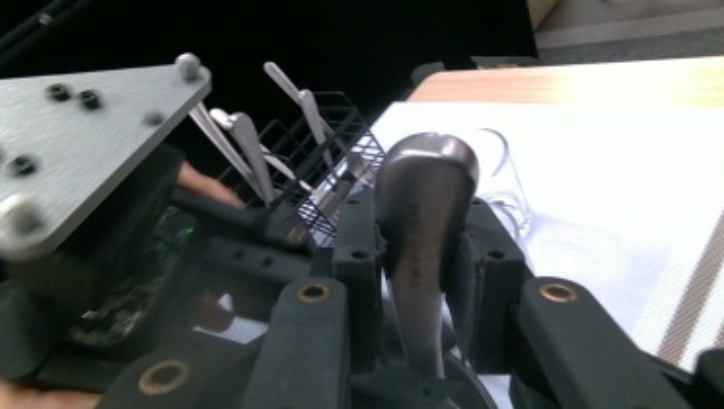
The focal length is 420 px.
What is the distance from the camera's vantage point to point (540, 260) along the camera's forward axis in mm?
332

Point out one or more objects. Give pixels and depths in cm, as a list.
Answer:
- metal utensil (423, 221): 8.5 cm

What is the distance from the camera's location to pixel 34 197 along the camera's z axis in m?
0.079

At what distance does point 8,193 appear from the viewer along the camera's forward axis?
3.10 inches

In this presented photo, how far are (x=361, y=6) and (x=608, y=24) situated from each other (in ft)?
3.119

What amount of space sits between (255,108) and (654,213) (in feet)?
3.897

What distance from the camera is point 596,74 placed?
47.0cm

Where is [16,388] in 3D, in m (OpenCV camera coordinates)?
(-0.087, 0.047, 0.110)

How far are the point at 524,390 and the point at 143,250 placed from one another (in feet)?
0.365

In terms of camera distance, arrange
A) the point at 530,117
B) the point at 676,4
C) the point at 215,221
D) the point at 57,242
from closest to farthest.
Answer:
the point at 57,242 < the point at 215,221 < the point at 530,117 < the point at 676,4

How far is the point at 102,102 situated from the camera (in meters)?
0.096

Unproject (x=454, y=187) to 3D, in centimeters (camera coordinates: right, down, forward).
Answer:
(1.8, -0.3, 8.0)

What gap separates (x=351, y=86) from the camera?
1.563 metres

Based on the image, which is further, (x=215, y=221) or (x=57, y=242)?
(x=215, y=221)

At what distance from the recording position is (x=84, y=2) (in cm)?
97.7

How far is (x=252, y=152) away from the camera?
0.305 m

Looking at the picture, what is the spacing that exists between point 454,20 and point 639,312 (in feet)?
4.771

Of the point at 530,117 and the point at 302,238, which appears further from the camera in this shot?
the point at 530,117
